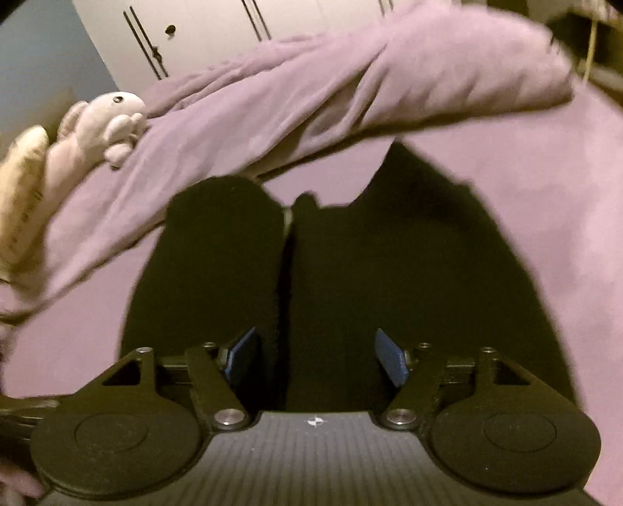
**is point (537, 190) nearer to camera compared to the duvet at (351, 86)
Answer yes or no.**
yes

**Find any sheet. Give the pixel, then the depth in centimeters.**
(545, 195), 22.9cm

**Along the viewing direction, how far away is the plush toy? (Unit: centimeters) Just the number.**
44.6

